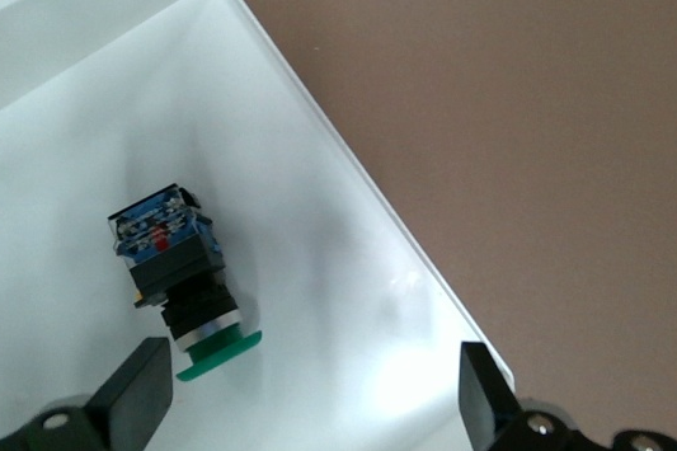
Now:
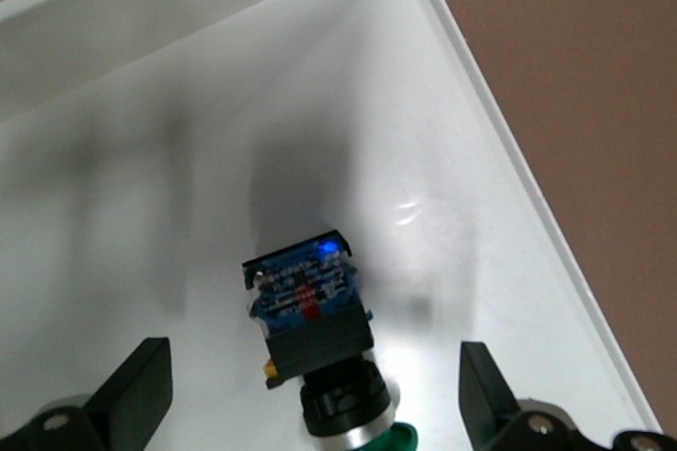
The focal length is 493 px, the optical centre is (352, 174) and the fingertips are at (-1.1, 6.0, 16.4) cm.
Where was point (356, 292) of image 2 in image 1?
[194, 226]
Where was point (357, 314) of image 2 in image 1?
[195, 241]
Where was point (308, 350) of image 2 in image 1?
[160, 273]
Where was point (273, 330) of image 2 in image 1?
[135, 263]
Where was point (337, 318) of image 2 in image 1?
[180, 246]
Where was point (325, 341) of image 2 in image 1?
[173, 264]
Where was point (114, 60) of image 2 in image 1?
[13, 90]
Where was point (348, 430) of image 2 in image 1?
[196, 327]
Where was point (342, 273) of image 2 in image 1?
[183, 214]
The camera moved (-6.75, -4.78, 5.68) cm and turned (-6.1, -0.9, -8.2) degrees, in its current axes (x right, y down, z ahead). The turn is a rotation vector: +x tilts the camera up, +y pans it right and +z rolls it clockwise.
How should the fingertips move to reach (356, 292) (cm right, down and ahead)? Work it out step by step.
In image 1: (194, 226)
Lens distortion: small
Corrected for the turn = (194, 226) rotated by (6.1, 0.9, 8.2) degrees = (201, 151)
Parallax in x = 201 - 356 = -155 px
Pixels from centre = 201 - 352 = -151 px
Depth = (focal length × move right - pixels from centre × move ahead) / parallax = (493 × (-6.75) - (-151) × 5.68) / (-155) = (-3327.75 - (-857.68)) / (-155) = -2470.07 / (-155) = 15.9 cm
Right of the camera = (x - centre x) × depth / focal length = (356 - 352) × 15.9 / 493 = 0.1 cm
Down from the camera = (y - centre y) × depth / focal length = (292 - 174) × 15.9 / 493 = 3.8 cm
From the fingertips = (right, down, depth) - fingertips = (0.1, 3.8, 15.9) - (-1.1, 6.0, 16.4) = (1.2, -2.2, -0.5) cm
Would the fingertips close on that exact spot? no
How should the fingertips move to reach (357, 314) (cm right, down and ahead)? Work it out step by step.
In image 1: (195, 241)
Lens distortion: small
Corrected for the turn = (195, 241) rotated by (6.1, 0.9, 8.2) degrees = (200, 166)
Parallax in x = 200 - 357 = -157 px
Pixels from centre = 200 - 352 = -152 px
Depth = (focal length × move right - pixels from centre × move ahead) / parallax = (493 × (-6.75) - (-152) × 5.68) / (-157) = (-3327.75 - (-863.36)) / (-157) = -2464.39 / (-157) = 15.7 cm
Right of the camera = (x - centre x) × depth / focal length = (357 - 352) × 15.7 / 493 = 0.2 cm
Down from the camera = (y - centre y) × depth / focal length = (314 - 174) × 15.7 / 493 = 4.5 cm
From the fingertips = (right, down, depth) - fingertips = (0.2, 4.5, 15.7) - (-1.1, 6.0, 16.4) = (1.3, -1.5, -0.7) cm
Would the fingertips close on that exact spot? maybe
